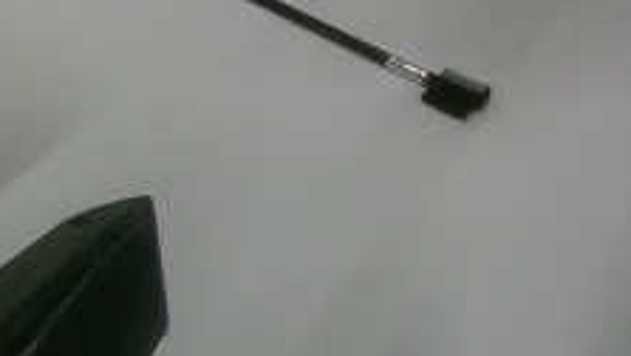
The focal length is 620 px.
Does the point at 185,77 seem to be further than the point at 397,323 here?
Yes

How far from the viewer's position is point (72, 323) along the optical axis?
2.79 inches

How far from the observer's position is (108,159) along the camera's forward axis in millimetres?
247

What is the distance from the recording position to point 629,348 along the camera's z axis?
0.631ft

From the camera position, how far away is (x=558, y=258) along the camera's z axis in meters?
0.216

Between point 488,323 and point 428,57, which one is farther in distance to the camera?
point 428,57

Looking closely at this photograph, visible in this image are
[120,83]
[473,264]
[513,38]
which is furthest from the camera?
[513,38]

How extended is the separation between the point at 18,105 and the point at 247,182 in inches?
4.05

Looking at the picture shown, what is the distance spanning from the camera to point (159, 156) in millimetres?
247

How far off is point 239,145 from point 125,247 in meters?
0.172

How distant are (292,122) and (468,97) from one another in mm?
79

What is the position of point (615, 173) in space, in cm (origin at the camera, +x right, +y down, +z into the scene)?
(12.6, -0.2, 24.4)

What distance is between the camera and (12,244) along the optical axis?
0.221m

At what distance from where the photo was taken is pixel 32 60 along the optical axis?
11.22 inches

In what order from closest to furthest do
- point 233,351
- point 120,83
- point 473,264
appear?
point 233,351 < point 473,264 < point 120,83

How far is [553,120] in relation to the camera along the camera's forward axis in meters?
0.265

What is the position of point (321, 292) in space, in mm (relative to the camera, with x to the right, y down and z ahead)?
(3, 38, 208)

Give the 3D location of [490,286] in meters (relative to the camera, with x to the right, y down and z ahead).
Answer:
(0.061, 0.038, 0.209)

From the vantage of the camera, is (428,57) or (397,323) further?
(428,57)

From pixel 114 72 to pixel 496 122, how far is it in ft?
0.554

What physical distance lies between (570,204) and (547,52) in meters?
0.099

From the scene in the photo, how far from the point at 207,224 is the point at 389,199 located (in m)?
0.067

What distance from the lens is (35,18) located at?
0.304 metres
